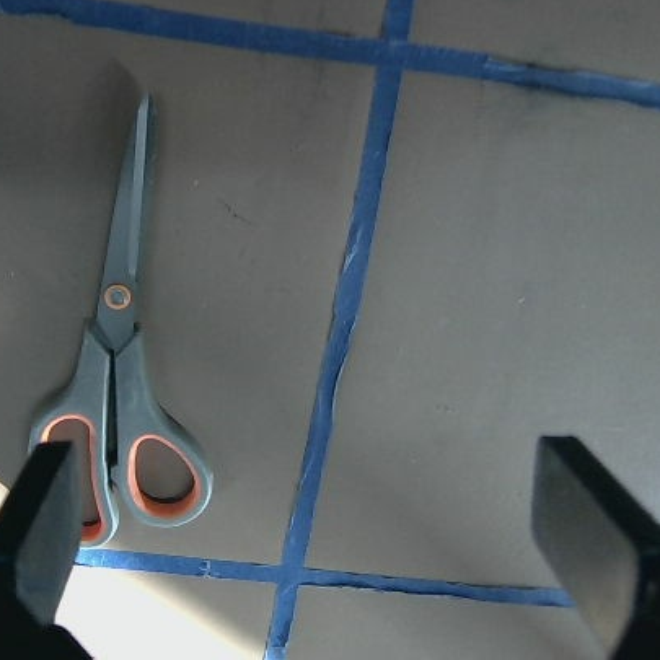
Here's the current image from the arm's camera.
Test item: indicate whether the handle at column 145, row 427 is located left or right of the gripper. left
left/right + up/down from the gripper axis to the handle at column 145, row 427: 59 mm to the left, 61 mm down
